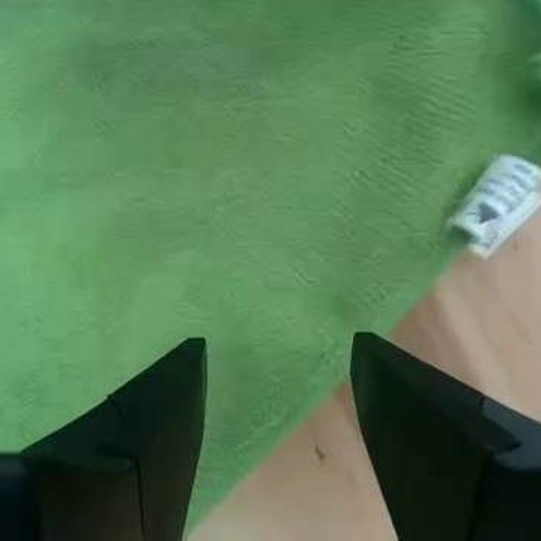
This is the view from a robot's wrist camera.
TCP delta to the small white label: 5.6 cm right, 3.1 cm up, 2.7 cm forward.
